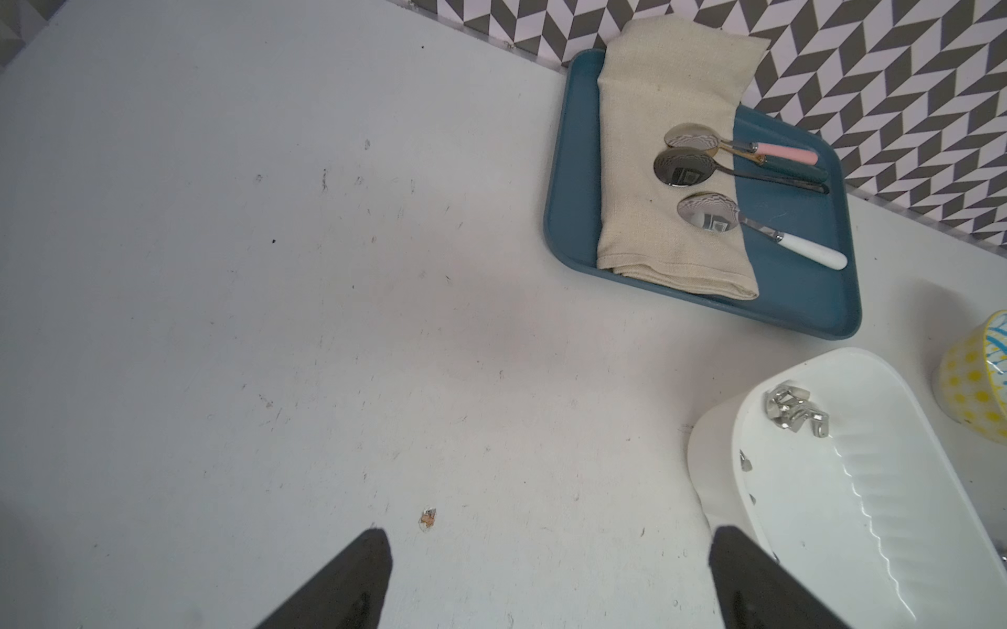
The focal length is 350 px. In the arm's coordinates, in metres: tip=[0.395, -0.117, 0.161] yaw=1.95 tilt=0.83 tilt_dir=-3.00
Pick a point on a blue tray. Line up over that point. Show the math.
Blue tray: at (809, 295)
Where the gripper would land: (465, 483)
Error right in the picture ~ 0.323 m
Error up in the picture ~ 0.150 m
Picture right, in the arm's axes = (cos(yaw), sin(yaw)) = (cos(1.95), sin(1.95)) = (-0.370, 0.929)
Picture up, in the arm's axes = (-sin(yaw), cos(yaw)) = (-0.929, -0.370)
Move = error right * picture right + error up * picture up = 0.323 * (-0.370, 0.929) + 0.150 * (-0.929, -0.370) = (-0.259, 0.245) m
New position = tip + move = (0.395, -0.117) + (-0.259, 0.245) = (0.136, 0.128) m
Length of the move = sqrt((-0.259)**2 + 0.245**2) = 0.357 m
Lined up before the move (within 0.02 m)? 0.357 >= 0.02, so no
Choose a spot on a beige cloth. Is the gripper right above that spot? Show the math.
Beige cloth: at (679, 68)
Where the gripper would land: (465, 483)
Error right in the picture ~ 0.179 m
Error up in the picture ~ 0.333 m
Picture right, in the arm's axes = (cos(yaw), sin(yaw)) = (cos(1.95), sin(1.95)) = (-0.370, 0.929)
Picture up, in the arm's axes = (-sin(yaw), cos(yaw)) = (-0.929, -0.370)
Move = error right * picture right + error up * picture up = 0.179 * (-0.370, 0.929) + 0.333 * (-0.929, -0.370) = (-0.376, 0.043) m
New position = tip + move = (0.395, -0.117) + (-0.376, 0.043) = (0.019, -0.074) m
Length of the move = sqrt((-0.376)**2 + 0.043**2) = 0.378 m
Lined up (within 0.02 m)? 0.378 >= 0.02, so no
